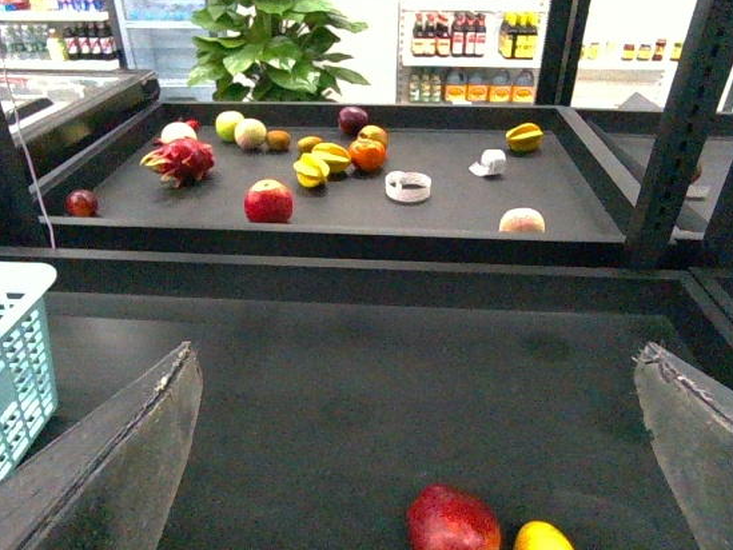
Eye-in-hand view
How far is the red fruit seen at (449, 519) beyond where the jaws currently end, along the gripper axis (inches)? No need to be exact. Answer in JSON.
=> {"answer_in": 8}
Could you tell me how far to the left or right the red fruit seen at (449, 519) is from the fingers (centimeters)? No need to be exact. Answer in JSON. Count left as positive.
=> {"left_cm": -7}
